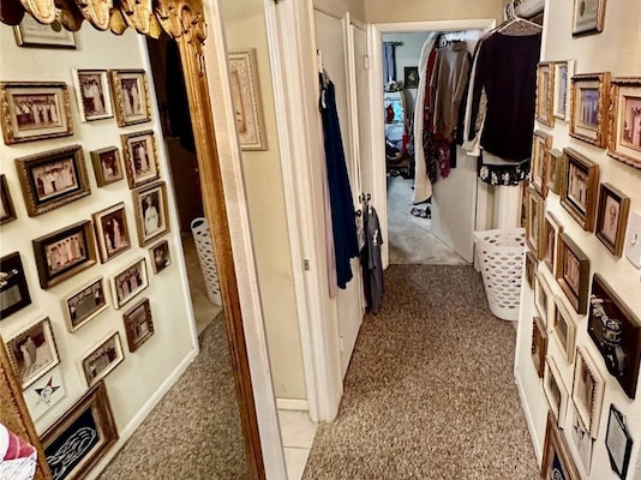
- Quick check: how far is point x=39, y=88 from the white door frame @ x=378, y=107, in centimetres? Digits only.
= 253
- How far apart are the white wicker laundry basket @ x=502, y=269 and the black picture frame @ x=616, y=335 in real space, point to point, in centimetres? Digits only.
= 159
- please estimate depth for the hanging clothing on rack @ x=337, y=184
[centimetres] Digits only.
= 237
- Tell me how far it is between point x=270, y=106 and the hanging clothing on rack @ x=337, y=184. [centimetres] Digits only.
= 52
